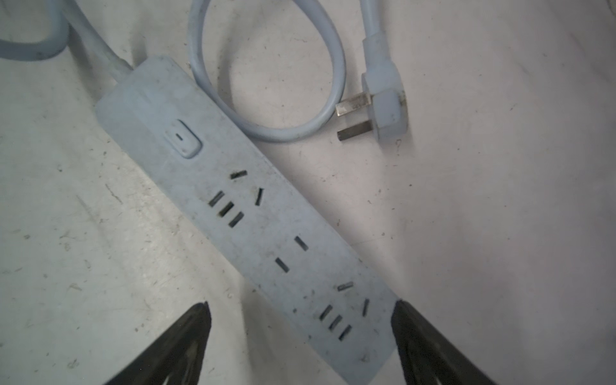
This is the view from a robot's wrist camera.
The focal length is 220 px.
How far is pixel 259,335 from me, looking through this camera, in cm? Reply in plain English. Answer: In this image, the depth of pixel 259,335 is roughly 12.6 centimetres.
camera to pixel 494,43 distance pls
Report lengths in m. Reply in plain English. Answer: Along the camera's viewing axis, pixel 494,43 is 0.157 metres out.
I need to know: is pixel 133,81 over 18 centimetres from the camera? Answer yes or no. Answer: No
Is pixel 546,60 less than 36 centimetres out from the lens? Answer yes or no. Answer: Yes
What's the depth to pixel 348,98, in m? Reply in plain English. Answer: The depth of pixel 348,98 is 0.128 metres.
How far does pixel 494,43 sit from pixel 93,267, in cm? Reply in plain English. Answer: The distance of pixel 93,267 from pixel 494,43 is about 29.3 centimetres.
